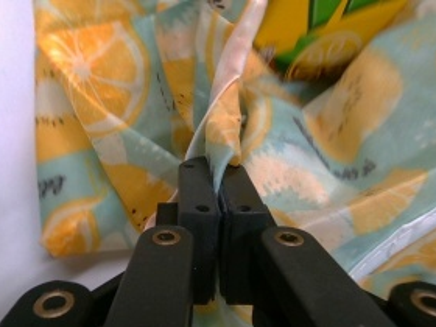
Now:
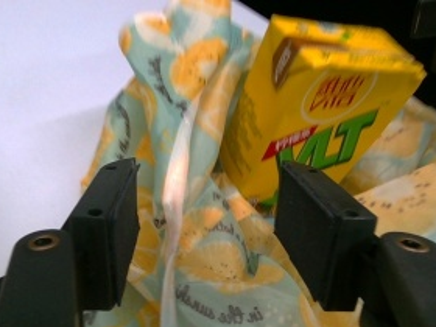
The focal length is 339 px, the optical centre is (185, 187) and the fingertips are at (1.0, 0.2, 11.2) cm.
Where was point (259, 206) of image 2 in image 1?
[274, 63]
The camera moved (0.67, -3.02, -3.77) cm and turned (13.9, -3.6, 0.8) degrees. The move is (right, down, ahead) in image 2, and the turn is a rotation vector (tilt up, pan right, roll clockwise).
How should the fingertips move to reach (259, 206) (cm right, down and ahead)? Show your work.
In image 1: (274, 63)
Lens distortion: small
Corrected for the turn = (274, 63) rotated by (-13.9, 3.6, -0.8) degrees = (290, 148)
Disparity in y = 148 - 206 = -58 px
Pixels from centre = 148 - 187 = -39 px
Depth = (focal length × move down - pixels from centre × move ahead) / disparity = (339 × (-3.02) - (-39) × (-3.77)) / (-58) = (-1023.78 - 147.03) / (-58) = -1170.81 / (-58) = 20.2 cm
Right of the camera = (x - centre x) × depth / focal length = (259 - 185) × 20.2 / 339 = 4.4 cm
Down from the camera = (y - centre y) × depth / focal length = (206 - 187) × 20.2 / 339 = 1.1 cm
Offset = (right, down, depth) - fingertips = (4.4, 1.1, 20.2) - (1.0, 0.2, 11.2) = (3.4, 0.9, 9.0) cm
Is that point where the fingertips would close? no
